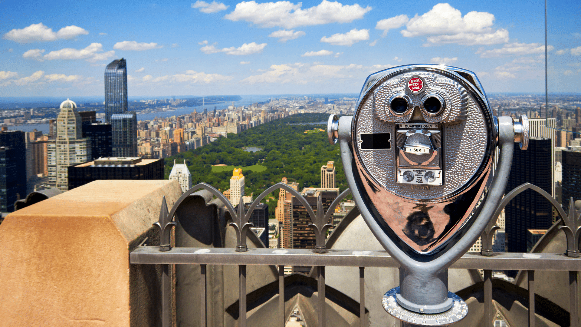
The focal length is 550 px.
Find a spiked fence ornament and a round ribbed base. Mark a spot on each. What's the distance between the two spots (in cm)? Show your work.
Spiked fence ornament: pixel (164, 227), depth ≈ 143.9 cm
Round ribbed base: pixel (424, 318), depth ≈ 131.0 cm
Gap in the image plane ≈ 67.7 cm
Depth gap = 143.9 - 131.0 = 12.9 cm
Total distance = sqrt(gap in the image plane^2 + depth gap^2) = sqrt(67.7^2 + 12.9^2) = 68.9 cm
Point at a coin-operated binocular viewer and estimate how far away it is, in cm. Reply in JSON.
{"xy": [426, 176], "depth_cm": 128.8}
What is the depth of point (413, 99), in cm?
128.2
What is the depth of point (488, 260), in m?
1.42
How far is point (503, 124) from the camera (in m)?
1.29
